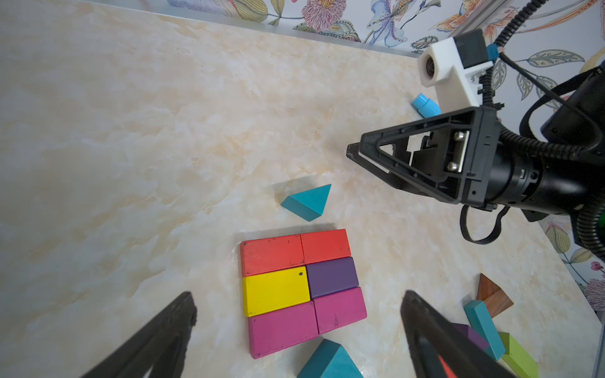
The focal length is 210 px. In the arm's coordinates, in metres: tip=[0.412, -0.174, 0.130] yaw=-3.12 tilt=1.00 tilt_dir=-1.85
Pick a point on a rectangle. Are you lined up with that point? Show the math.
Rectangle: at (279, 287)
Going straight down, the gripper lands at: (248, 301)
Offset right in the picture ≈ 0.027 m
Offset up in the picture ≈ 0.010 m
Picture right, in the arm's axes = (cos(yaw), sin(yaw)) = (cos(-3.12), sin(-3.12)) = (-1.000, -0.022)
Picture up, in the arm's axes = (-sin(yaw), cos(yaw)) = (0.022, -1.000)
Move = offset right · picture right + offset up · picture up = 0.027 · (-1.000, -0.022) + 0.010 · (0.022, -1.000) = (-0.027, -0.011) m
Target = tip + move = (0.412, -0.174) + (-0.027, -0.011) = (0.385, -0.185) m
Length of the move = √((-0.027)² + (-0.011)²) = 0.029 m
Lined up (within 0.02 m)? 0.029 ≥ 0.02, so no
